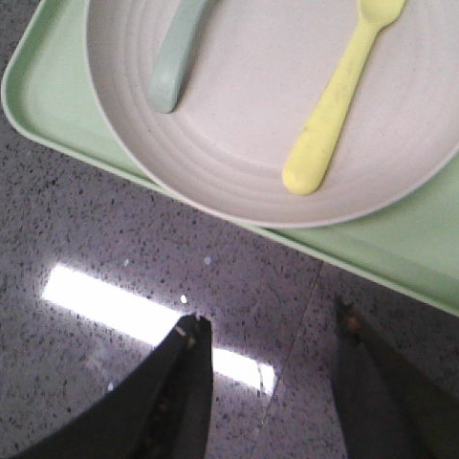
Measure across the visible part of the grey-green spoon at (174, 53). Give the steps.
Physical span ~ 1.9 cm
Endpoints: (160, 48), (192, 59)
Span in pixels = sqrt((192 - 160)**2 + (59 - 48)**2) = 34 px
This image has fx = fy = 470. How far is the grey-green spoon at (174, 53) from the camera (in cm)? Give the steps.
Distance = focal length * physical span / span in pixels = 470 * 1.9 / 34 = 26.3 cm
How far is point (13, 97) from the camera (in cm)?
28.2
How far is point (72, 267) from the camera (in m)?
0.274
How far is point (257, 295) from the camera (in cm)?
26.5
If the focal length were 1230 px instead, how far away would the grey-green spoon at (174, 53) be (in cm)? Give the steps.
Distance = focal length * physical span / span in pixels = 1230 * 1.9 / 34 = 68.7 cm
